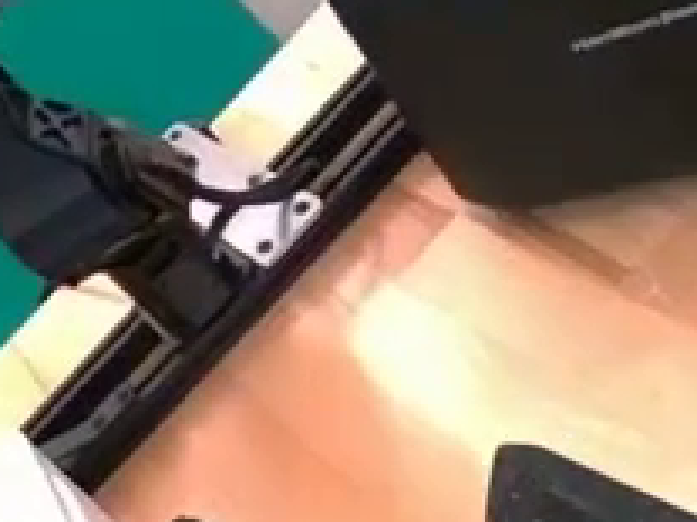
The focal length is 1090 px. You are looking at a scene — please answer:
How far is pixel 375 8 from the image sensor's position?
47.9cm

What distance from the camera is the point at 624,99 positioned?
1.637 feet

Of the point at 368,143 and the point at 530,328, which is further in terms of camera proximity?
the point at 368,143

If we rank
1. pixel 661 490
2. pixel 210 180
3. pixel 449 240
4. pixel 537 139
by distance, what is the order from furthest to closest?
pixel 210 180
pixel 449 240
pixel 537 139
pixel 661 490

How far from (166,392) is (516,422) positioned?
0.691ft

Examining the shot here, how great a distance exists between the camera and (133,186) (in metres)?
0.555

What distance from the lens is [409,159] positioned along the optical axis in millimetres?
655

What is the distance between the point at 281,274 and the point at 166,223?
0.263ft

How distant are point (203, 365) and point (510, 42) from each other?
255 millimetres

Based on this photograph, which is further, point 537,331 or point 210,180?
point 210,180

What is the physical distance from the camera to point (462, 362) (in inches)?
21.37

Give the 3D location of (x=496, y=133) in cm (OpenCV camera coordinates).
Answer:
(6.3, -5.7, 52.5)

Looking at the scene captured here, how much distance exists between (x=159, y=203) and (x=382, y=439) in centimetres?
16.4

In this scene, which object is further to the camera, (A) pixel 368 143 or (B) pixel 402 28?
(A) pixel 368 143

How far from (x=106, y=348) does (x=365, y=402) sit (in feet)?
0.619

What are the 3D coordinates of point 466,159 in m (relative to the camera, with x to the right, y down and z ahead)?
(0.051, -0.047, 0.542)

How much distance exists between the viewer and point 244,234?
2.117ft

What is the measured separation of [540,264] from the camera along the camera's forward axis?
21.90 inches

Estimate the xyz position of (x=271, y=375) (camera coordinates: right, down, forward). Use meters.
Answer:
(-0.043, 0.062, 0.607)

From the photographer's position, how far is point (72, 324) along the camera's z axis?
72.3 centimetres

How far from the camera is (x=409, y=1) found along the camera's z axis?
0.472 m

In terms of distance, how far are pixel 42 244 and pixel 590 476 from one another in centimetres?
47.7

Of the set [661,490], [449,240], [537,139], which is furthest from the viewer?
[449,240]
